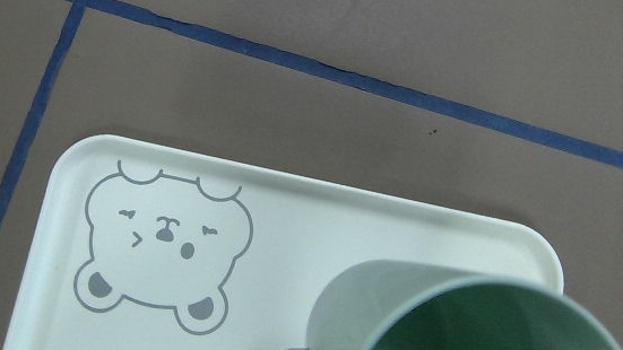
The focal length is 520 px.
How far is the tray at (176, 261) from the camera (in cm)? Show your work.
Physical size: about 31.2 cm
Edges: (29, 253), (554, 253)
Apparent size = 554 - 29 = 525 px
Distance = focal length * physical size / apparent size = 520 * 31.2 / 525 = 30.9 cm
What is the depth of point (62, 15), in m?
0.339
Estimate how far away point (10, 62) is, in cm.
33.4
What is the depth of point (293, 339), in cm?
31.0
